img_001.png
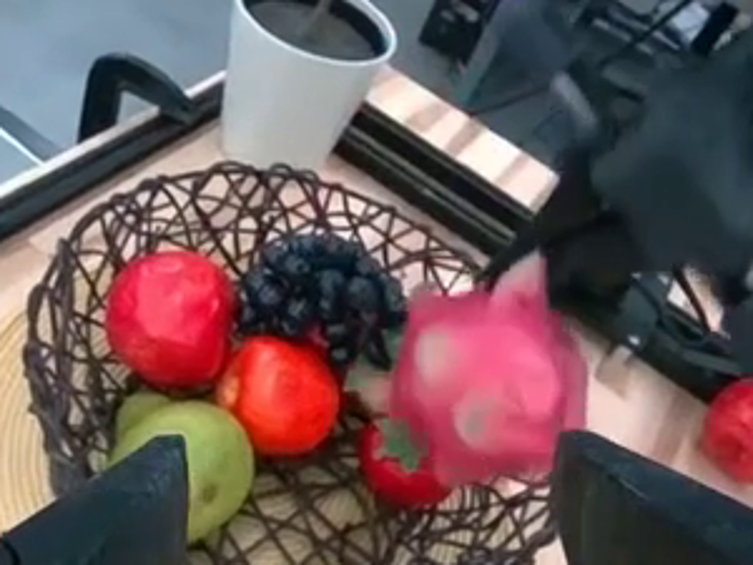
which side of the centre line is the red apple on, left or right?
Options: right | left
left
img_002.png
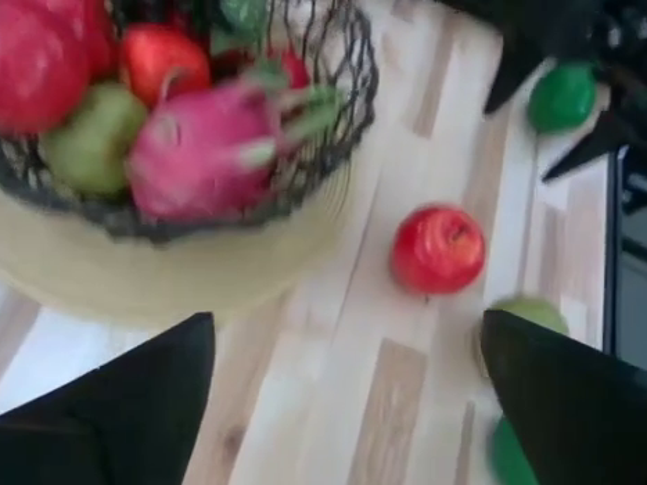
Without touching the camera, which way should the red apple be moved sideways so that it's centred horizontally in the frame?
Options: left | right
left
